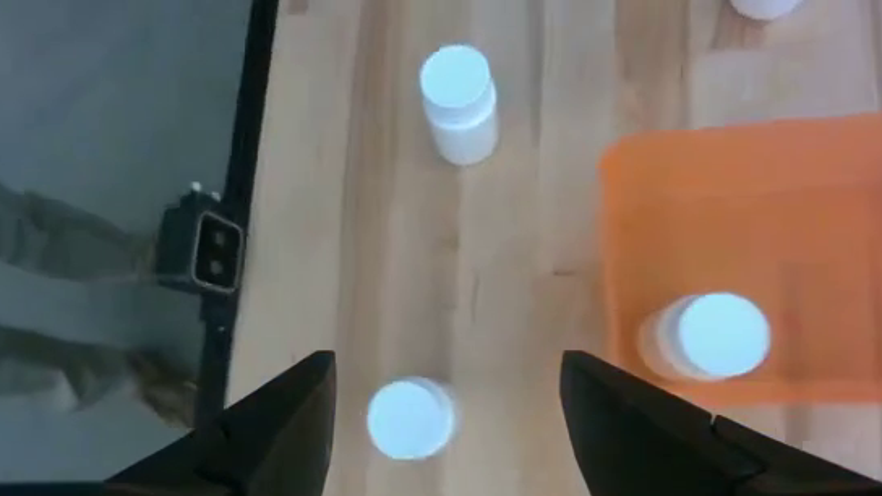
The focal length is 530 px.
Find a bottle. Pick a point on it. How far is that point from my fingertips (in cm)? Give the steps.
Where the fingertips would meet: at (461, 381), depth ≈ 10.9 cm
Bottle: at (458, 89), depth ≈ 26.7 cm
Ahead = object depth - fingertip depth = 26.7 - 10.9 = 15.8 cm
Right of the fingertips ≈ 1.4 cm
Down from the fingertips ≈ -12.0 cm
Straight-line distance = √(ahead² + right² + down²) = √(15.8² + 1.4² + (-12.0)²) = 19.9 cm
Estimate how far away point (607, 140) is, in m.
0.32
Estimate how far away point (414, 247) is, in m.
0.33
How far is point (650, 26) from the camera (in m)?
0.33
